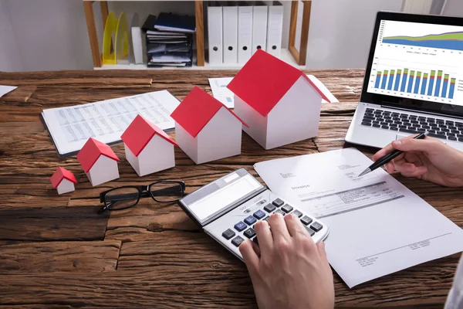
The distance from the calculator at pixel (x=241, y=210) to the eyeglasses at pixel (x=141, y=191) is 0.14 m.
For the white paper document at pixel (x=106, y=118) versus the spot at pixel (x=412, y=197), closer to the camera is the spot at pixel (x=412, y=197).
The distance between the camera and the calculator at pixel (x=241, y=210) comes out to 0.80 m.
